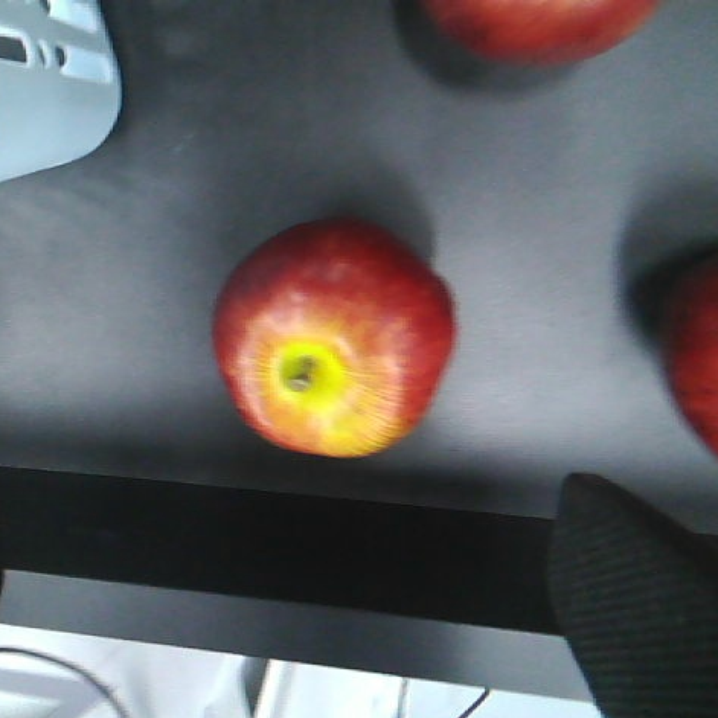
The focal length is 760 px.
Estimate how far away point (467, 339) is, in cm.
28.4
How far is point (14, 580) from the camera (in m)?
0.259
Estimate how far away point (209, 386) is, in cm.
31.1
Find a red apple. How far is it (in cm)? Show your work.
Position in the image: (334, 323)
Edges: (243, 262), (420, 417)
Apparent size = sqrt((420 - 243)**2 + (417 - 262)**2) = 235 px
Real size ~ 7.0 cm
Distance from the camera = focal length * real size / apparent size = 760 * 7.0 / 235 = 22.6 cm
